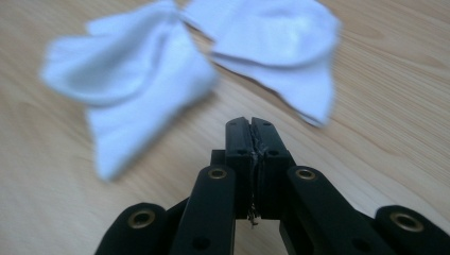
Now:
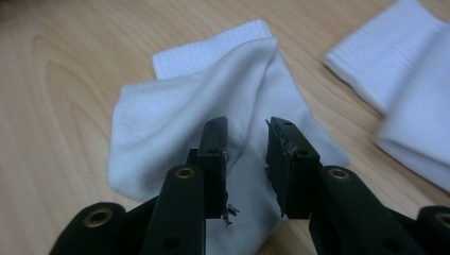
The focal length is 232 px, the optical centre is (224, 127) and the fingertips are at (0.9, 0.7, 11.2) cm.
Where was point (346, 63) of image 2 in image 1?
[193, 16]
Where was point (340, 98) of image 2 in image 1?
[197, 41]
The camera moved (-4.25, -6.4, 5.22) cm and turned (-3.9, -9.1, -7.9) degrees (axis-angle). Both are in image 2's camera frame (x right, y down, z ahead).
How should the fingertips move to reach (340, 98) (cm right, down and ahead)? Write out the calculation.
Match in image 1: (197, 41)
Lens distortion: small
With the camera's turn undone = (197, 41) rotated by (3.9, 9.1, 7.9) degrees = (247, 22)
Disparity in x = 247 − 340 = -93 px
Pixels from centre = 247 − 224 = 23 px
Depth = (focal length × move right − pixels from centre × move ahead) ÷ disparity = (232 × (-4.25) − 23 × 5.22) ÷ (-93) = (-986 − 120.06) ÷ (-93) = -1106.06 ÷ (-93) = 11.9 cm
Right of the camera = (x − centre x) × depth ÷ focal length = (340 − 224) × 11.9 ÷ 232 = 6.0 cm
Down from the camera = (y − centre y) × depth ÷ focal length = (98 − 127) × 11.9 ÷ 232 = -1.5 cm
From the fingertips = (right, down, depth) − fingertips = (6.0, -1.5, 11.9) − (0.9, 0.7, 11.2) = (5.1, -2.2, 0.7) cm
Between the fingers? no
